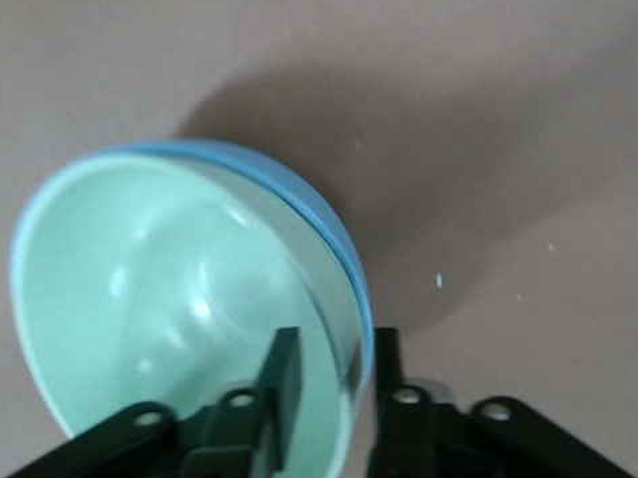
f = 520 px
Where in the image can you see a green bowl?
(x=167, y=273)
